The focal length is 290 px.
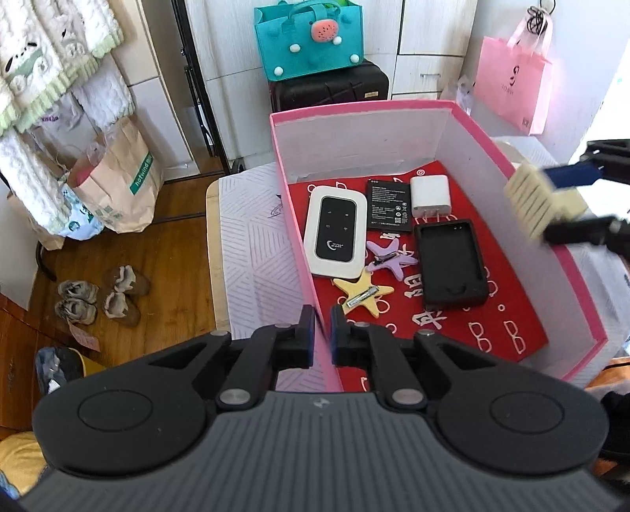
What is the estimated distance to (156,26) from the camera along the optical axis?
0.694 meters

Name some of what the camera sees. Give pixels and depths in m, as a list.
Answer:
- white pocket router (335, 236): 0.277 m
- teal bag (309, 39): 0.647 m
- black battery (388, 205): 0.303 m
- yellow star clip (364, 294): 0.245 m
- pink bag (512, 83): 0.708 m
- white charger (430, 196): 0.289 m

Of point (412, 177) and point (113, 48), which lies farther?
point (113, 48)

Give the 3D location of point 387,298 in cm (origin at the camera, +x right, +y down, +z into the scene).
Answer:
(6.0, 4.9, 25.2)

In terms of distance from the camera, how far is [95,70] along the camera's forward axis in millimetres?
566

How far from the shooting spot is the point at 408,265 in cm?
26.9

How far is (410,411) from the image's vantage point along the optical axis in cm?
5.3

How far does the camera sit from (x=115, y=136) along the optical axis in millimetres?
745

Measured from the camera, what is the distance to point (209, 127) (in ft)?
3.299

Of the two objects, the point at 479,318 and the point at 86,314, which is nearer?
the point at 479,318

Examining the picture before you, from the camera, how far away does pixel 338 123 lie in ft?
0.892

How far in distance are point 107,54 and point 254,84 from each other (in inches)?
21.50

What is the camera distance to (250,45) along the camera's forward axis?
75.9 cm

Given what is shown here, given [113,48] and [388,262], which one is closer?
[388,262]

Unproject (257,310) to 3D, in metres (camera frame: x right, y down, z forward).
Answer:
(-0.056, 0.061, 0.256)

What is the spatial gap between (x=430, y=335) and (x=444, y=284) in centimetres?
17.0

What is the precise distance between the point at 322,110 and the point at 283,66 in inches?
22.82

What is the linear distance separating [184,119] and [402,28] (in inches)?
36.55
